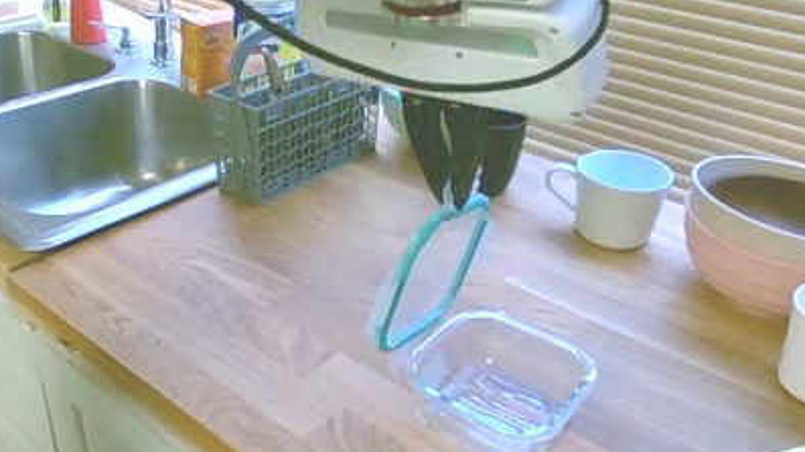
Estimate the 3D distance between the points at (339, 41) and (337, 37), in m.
0.003
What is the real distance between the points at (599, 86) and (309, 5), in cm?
18.6
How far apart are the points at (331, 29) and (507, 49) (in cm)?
12.1
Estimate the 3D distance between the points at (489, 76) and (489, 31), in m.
0.028
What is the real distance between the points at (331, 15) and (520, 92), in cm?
13.1
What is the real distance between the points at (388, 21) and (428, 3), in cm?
4.4
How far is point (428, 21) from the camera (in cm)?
46.5
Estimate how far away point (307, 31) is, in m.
0.521
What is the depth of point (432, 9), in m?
0.442
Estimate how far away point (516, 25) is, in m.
0.434
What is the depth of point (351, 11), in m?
0.492
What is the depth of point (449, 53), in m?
0.469
